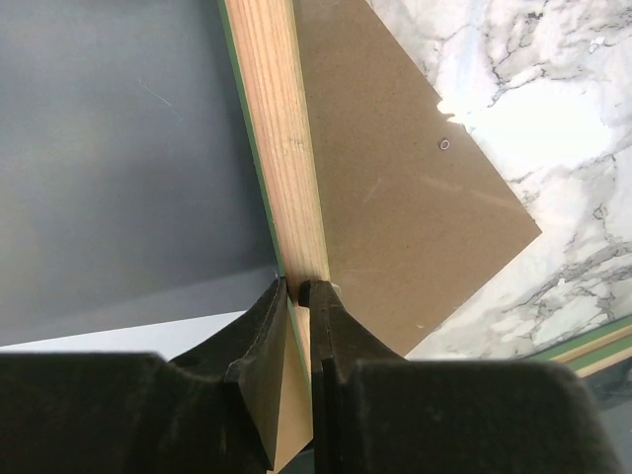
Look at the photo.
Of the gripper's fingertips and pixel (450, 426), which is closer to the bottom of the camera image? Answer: Pixel (450, 426)
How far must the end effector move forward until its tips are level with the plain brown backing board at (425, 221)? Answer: 4 cm
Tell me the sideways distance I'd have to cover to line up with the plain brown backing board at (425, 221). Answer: Right: 6 cm
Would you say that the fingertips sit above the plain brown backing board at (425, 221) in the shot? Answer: No
